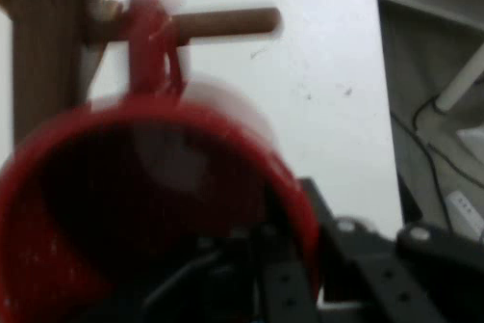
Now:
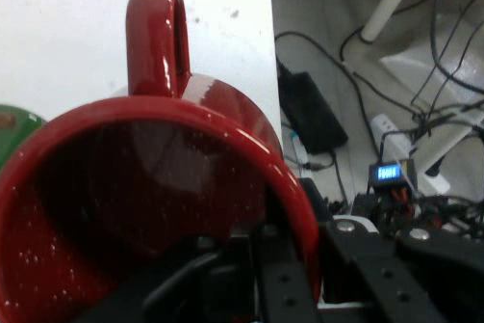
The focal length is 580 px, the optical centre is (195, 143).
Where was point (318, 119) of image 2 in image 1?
hidden
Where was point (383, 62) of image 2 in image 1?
[459, 135]
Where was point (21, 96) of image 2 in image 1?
hidden
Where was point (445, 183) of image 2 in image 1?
out of view
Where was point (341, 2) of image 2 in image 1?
[415, 69]
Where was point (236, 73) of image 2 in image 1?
[350, 158]
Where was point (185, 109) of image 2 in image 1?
moved
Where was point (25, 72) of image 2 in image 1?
hidden
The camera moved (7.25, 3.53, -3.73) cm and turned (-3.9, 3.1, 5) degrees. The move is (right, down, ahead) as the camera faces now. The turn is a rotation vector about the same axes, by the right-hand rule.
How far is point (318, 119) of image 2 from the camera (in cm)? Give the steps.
In image 1: hidden, so can't triangulate
Depth ≈ 125.1 cm
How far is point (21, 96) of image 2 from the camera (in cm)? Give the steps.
In image 1: hidden, so can't triangulate
Depth ≈ 51.1 cm
